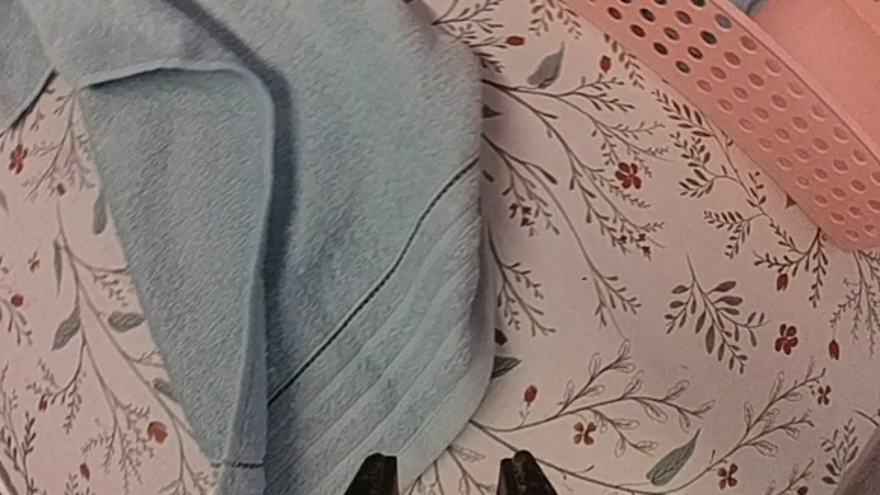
Suppose a fan blew on the blue towel at (282, 126) from the side that faces away from the centre of the picture. Which way would it get pushed, right or left? Answer: right
Would a gripper nudging the blue towel at (282, 126) straight to the image's vertical midline push it right or left? Answer: right
